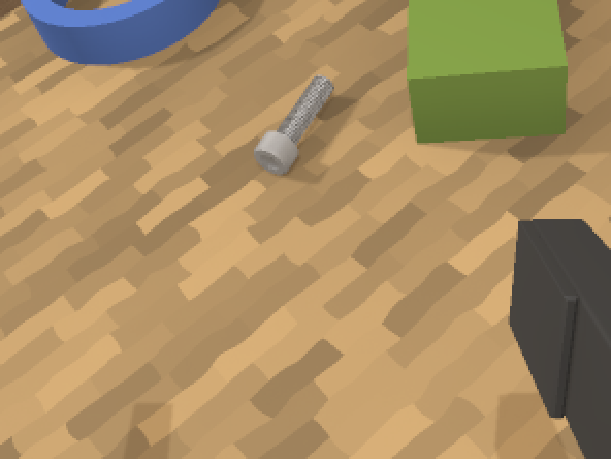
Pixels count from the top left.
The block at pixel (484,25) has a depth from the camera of 30.4cm.
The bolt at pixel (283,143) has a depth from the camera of 31.8cm.
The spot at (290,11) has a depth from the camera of 38.9cm.
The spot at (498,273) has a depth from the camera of 28.2cm.
